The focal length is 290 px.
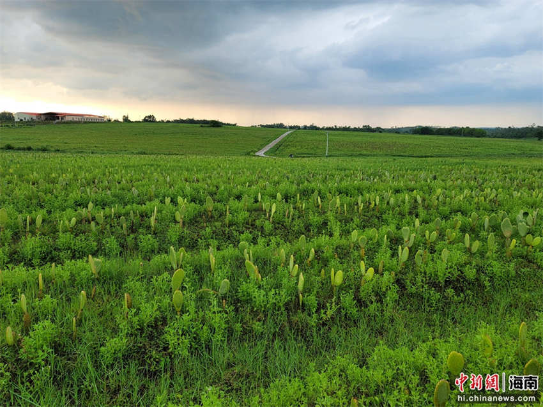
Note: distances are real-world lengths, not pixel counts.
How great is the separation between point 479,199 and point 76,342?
27.5 feet

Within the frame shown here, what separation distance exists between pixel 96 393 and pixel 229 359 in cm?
108

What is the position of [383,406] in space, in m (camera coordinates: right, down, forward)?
(0.84, 1.53, 2.22)

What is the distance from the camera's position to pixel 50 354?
2539 mm

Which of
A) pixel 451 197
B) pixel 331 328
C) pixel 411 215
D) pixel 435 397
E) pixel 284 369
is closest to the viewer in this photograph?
pixel 435 397

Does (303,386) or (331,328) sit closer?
(303,386)

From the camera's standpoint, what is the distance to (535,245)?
475cm

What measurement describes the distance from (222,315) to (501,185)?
1005cm

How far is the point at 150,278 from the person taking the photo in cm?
390

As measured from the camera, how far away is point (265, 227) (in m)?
5.79

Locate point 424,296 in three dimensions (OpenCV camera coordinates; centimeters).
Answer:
(191, 116, 369)

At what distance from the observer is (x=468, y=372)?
2473 millimetres

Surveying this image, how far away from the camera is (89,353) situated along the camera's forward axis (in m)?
2.63

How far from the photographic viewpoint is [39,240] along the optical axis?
15.3ft

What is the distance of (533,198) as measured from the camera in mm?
7359

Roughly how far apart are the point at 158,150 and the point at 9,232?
130 feet

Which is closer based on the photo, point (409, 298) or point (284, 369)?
point (284, 369)

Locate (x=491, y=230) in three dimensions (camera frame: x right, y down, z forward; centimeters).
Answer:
(416, 52, 557)

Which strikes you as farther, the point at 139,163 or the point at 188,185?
the point at 139,163

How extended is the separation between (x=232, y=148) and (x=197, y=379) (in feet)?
164

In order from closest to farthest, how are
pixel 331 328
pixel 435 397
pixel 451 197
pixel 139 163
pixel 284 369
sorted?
pixel 435 397, pixel 284 369, pixel 331 328, pixel 451 197, pixel 139 163

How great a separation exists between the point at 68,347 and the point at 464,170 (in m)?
15.8

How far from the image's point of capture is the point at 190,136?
227 ft
